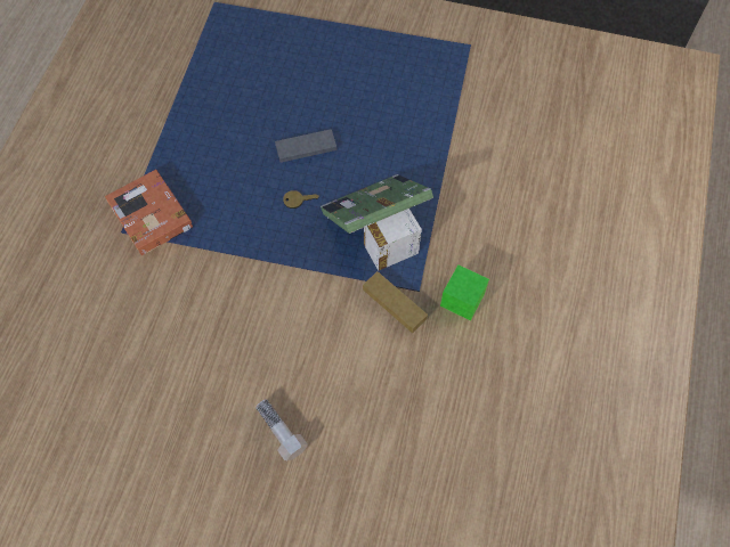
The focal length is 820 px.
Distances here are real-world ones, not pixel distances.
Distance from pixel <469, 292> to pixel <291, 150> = 11.5 inches
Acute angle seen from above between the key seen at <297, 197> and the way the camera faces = 89 deg
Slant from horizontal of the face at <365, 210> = 43 deg
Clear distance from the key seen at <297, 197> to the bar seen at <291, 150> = 1.8 inches
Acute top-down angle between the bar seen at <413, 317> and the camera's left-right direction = 44 deg
